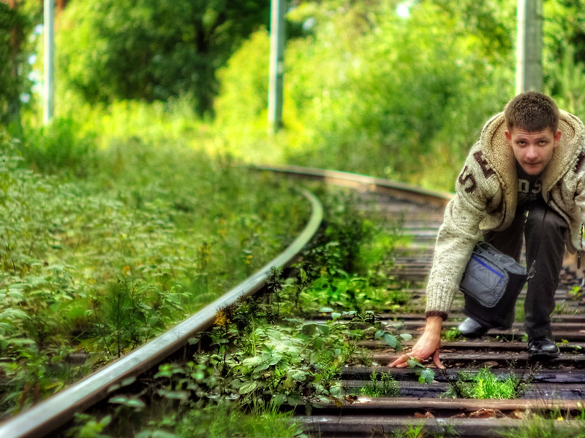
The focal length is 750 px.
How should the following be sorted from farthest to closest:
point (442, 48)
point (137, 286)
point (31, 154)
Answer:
point (442, 48), point (31, 154), point (137, 286)

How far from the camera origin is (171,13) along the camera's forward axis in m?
39.5

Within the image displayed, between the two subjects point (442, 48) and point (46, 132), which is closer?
point (46, 132)

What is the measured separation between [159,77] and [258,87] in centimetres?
893

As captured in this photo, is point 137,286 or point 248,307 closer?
point 248,307

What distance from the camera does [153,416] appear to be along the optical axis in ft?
8.33

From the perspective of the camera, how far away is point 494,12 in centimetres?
1548

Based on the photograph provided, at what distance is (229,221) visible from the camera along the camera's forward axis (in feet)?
26.0

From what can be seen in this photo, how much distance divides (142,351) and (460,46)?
56.7ft

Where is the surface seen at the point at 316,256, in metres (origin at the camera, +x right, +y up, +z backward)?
(0.17, -0.27, -5.26)

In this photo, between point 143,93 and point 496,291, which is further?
point 143,93

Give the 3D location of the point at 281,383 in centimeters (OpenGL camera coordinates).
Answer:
(-4, -65, -294)

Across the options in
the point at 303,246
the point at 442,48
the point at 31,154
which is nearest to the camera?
the point at 303,246

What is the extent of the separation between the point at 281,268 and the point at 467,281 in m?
1.64

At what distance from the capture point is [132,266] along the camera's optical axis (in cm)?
535

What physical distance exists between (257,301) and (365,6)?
37.8 meters

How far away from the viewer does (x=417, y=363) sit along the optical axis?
121 inches

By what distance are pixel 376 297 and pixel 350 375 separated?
146 centimetres

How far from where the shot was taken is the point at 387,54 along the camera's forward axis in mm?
20745

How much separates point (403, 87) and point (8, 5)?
10798mm

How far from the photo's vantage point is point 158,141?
66.3 ft

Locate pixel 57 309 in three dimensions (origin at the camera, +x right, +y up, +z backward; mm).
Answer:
(-1191, -459, -3883)

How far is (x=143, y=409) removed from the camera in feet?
8.20
